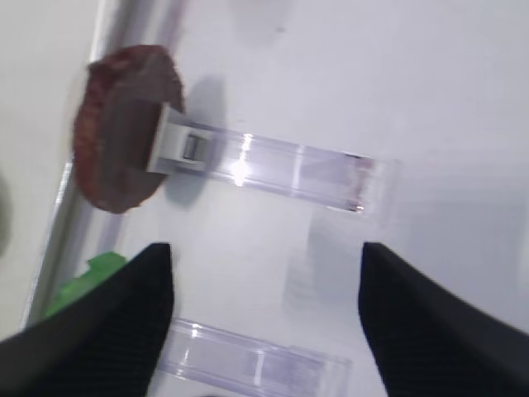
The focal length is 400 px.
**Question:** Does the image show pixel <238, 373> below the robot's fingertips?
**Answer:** Yes.

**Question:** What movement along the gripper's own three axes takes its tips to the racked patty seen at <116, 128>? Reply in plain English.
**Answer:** Your fingertips get to the racked patty seen at <116, 128> if you move the hand 2.7 in to the left, 0.9 in up and 3.3 in forward.

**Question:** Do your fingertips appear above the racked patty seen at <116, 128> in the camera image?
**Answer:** No.

